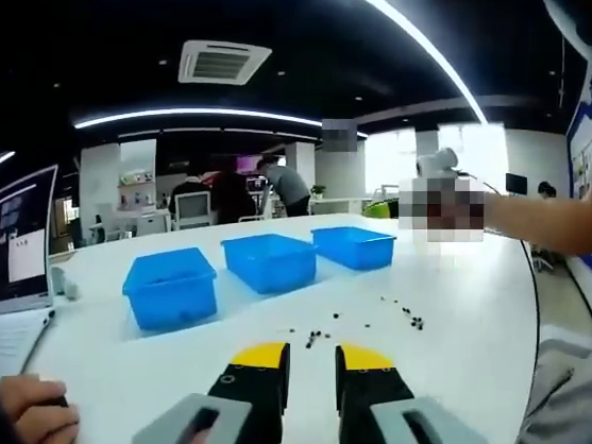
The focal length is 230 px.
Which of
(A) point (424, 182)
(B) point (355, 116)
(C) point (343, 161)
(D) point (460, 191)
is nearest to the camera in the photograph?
(D) point (460, 191)

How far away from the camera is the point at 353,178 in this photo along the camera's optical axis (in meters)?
4.974

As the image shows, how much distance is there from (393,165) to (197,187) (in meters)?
3.951

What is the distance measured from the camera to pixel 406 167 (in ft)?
14.176

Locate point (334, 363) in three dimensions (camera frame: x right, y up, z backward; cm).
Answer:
(3.2, -12.1, -16.2)

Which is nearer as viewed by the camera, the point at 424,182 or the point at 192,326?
the point at 192,326

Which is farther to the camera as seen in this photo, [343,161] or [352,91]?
[343,161]

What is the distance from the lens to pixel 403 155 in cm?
436.3

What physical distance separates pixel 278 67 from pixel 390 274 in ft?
9.748

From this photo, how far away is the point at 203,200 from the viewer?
8.336 feet

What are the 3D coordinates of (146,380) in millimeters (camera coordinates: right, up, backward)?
(-132, -130, -122)

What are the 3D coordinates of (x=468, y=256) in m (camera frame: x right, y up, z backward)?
(0.431, -0.076, -0.435)

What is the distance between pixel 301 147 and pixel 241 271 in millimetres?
5394

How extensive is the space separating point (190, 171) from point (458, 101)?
5.413m

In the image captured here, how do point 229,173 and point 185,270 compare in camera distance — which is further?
point 229,173

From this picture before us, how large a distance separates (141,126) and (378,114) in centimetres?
486.1

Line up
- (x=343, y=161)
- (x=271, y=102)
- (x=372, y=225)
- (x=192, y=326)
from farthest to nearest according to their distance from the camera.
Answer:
(x=343, y=161) → (x=271, y=102) → (x=372, y=225) → (x=192, y=326)

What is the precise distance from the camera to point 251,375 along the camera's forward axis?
0.073 meters

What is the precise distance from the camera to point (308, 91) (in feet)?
10.386

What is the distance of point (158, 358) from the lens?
0.155 metres

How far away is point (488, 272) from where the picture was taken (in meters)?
0.320

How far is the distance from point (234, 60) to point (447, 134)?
13.914ft

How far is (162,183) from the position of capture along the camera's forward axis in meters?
4.061
